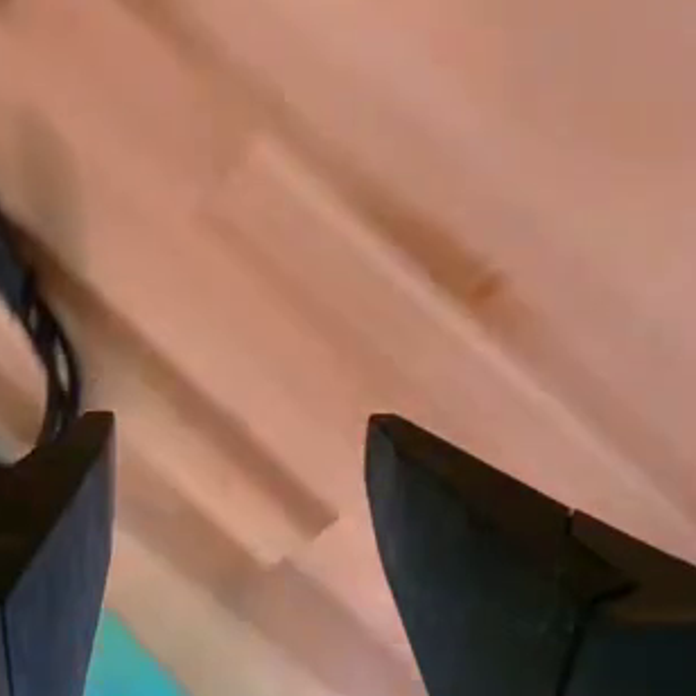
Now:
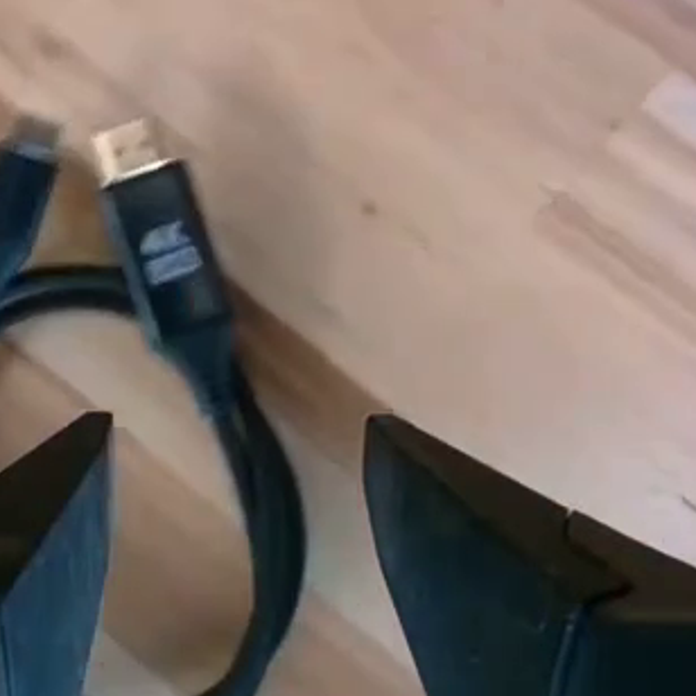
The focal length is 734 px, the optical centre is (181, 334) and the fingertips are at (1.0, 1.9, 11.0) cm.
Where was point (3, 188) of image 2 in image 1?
out of view
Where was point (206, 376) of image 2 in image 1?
[9, 295]
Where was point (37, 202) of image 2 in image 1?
out of view
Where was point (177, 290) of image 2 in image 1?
out of view
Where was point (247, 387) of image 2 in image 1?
[37, 296]
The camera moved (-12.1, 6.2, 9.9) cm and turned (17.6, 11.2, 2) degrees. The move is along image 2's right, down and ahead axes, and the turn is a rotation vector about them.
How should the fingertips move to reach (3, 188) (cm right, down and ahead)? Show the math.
Match in image 1: out of view, so can't triangulate
Estimated depth ≈ 15.4 cm
Right of the camera = (x - centre x) × depth / focal length = (3 - 181) × 15.4 / 734 = -3.7 cm
Down from the camera = (y - centre y) × depth / focal length = (188 - 334) × 15.4 / 734 = -3.1 cm
Offset = (right, down, depth) - fingertips = (-3.7, -3.1, 15.4) - (1.0, 1.9, 11.0) = (-4.7, -5.0, 4.4) cm
Would the fingertips close on that exact spot? no
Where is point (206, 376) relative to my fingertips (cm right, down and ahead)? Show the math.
Match in image 1: (9, 295)
Lens distortion: small
Corrected for the turn = (9, 295) rotated by (-17.6, -11.2, -2) degrees = (-159, 540)
Disparity in x = -159 - 206 = -365 px
Pixels from centre = -159 - 181 = -340 px
Depth = (focal length × move right - pixels from centre × move ahead) / disparity = (734 × (-12.1) - (-340) × 9.9) / (-365) = (-8881.4 - (-3366)) / (-365) = -5515.4 / (-365) = 15.1 cm
Right of the camera = (x - centre x) × depth / focal length = (206 - 181) × 15.1 / 734 = 0.5 cm
Down from the camera = (y - centre y) × depth / focal length = (376 - 334) × 15.1 / 734 = 0.9 cm
Offset = (right, down, depth) - fingertips = (0.5, 0.9, 15.1) - (1.0, 1.9, 11.0) = (-0.5, -1.0, 4.1) cm
Would the fingertips close on that exact spot? no
